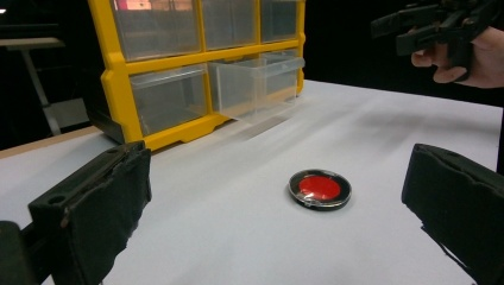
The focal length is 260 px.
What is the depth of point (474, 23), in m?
0.284
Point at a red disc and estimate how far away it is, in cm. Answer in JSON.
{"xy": [319, 187], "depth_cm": 25.7}
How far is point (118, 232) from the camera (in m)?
0.073
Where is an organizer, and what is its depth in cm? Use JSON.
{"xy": [203, 61], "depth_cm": 37.1}
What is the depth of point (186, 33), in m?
0.347
